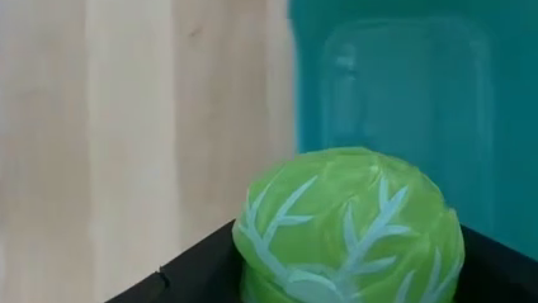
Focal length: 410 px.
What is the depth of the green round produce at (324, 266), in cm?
8.3
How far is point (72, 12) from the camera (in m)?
0.21
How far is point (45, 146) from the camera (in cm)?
21.3
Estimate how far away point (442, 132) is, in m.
0.20
